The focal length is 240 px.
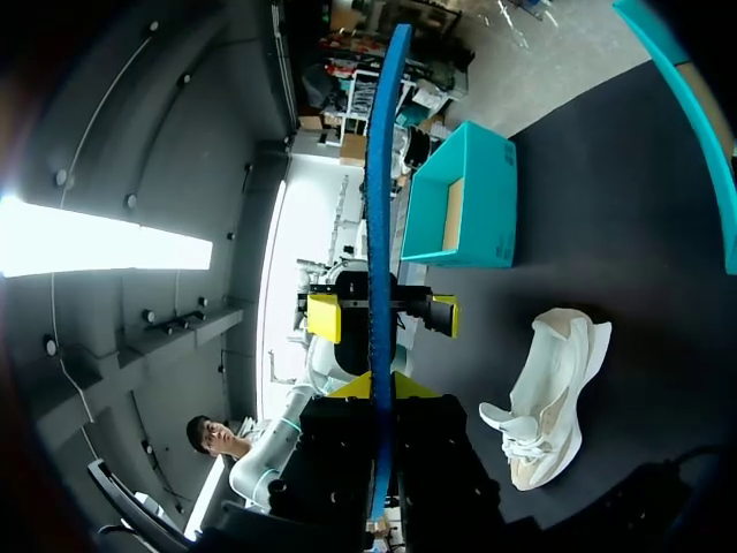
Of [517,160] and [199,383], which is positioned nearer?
[517,160]

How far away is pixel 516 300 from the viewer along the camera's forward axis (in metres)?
0.424

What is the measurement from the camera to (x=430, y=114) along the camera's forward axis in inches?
115.20

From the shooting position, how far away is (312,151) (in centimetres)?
437.3

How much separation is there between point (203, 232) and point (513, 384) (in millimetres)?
4290

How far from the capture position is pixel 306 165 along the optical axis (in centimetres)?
439.7

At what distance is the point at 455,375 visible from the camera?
59.4 cm

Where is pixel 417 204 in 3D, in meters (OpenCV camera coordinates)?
(0.107, -0.260, 0.759)

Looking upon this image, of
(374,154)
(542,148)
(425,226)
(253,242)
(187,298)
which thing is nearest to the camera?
(374,154)

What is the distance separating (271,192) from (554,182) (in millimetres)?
5084

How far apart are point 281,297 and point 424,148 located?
4.060 metres

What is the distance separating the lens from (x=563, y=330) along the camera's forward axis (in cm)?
21.3

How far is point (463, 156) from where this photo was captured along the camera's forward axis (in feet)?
1.814

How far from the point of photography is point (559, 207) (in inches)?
12.85

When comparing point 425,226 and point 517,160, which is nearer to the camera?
point 517,160

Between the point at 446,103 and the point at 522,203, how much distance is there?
139.79 inches

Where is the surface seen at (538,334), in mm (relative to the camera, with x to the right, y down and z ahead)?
(197, 65, 261)

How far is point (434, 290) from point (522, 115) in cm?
166.8

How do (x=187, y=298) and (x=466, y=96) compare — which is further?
(x=187, y=298)

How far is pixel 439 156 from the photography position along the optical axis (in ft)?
1.910

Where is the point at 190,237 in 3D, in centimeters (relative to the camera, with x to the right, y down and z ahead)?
(-173.4, -41.0, 162.3)

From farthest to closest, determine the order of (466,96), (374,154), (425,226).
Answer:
(466,96) > (425,226) > (374,154)

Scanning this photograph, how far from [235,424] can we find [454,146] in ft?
20.320
